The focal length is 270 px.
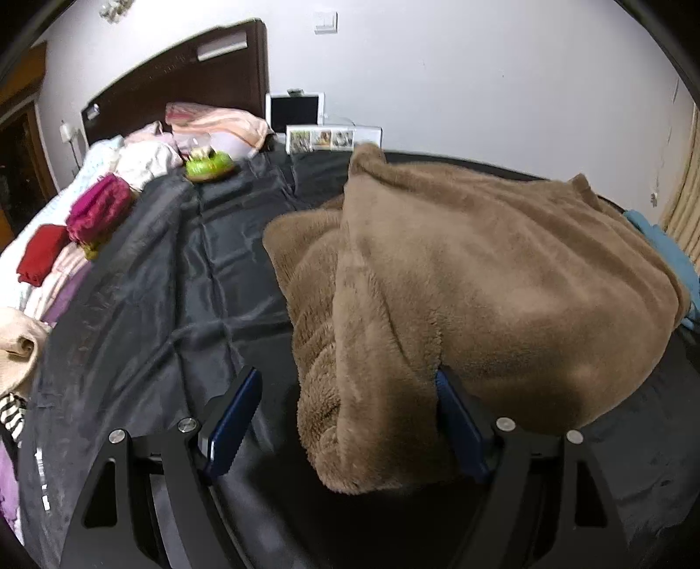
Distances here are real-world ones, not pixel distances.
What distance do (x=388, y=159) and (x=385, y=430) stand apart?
0.384 meters

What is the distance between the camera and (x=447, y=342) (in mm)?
104

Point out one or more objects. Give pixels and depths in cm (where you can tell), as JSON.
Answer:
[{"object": "headboard", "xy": [183, 79]}, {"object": "wall", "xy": [481, 79]}, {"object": "sheet", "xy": [183, 306], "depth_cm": 17.3}, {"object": "fleece garment", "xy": [481, 285], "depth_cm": 11.6}]

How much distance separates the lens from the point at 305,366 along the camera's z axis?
0.393 ft

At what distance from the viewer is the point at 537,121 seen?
634 millimetres

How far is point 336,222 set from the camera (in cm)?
17.9

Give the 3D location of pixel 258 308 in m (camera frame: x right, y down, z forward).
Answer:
(-0.058, 0.006, 0.174)

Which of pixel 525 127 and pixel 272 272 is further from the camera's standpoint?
pixel 525 127

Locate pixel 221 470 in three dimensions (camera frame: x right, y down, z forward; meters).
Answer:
(-0.037, 0.051, 0.062)

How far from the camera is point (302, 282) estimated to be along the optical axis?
0.146 metres

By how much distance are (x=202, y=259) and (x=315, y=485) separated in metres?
0.194

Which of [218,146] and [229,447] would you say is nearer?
[229,447]

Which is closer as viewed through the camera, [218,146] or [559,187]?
[559,187]

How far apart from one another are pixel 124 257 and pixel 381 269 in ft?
0.897

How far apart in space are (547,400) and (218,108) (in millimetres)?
1288

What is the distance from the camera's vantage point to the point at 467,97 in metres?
0.679

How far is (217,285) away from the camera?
189mm

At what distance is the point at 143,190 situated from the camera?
1.102 ft
